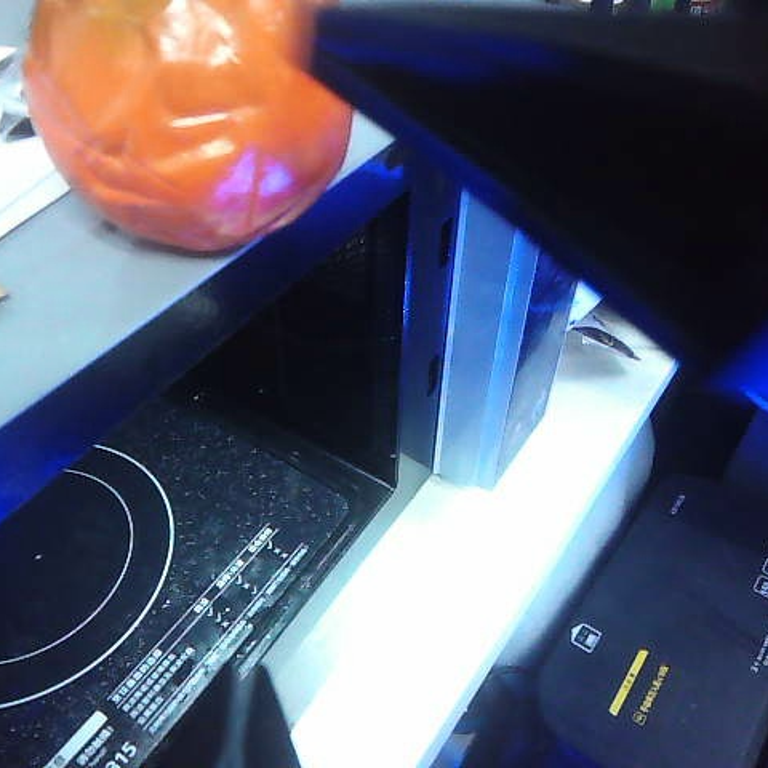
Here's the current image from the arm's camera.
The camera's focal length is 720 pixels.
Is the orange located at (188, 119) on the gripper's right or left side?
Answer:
left
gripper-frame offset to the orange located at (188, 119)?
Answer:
Left: 0.7in, up: 2.1in and forward: 3.7in.
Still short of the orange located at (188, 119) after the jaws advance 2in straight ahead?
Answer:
Yes.
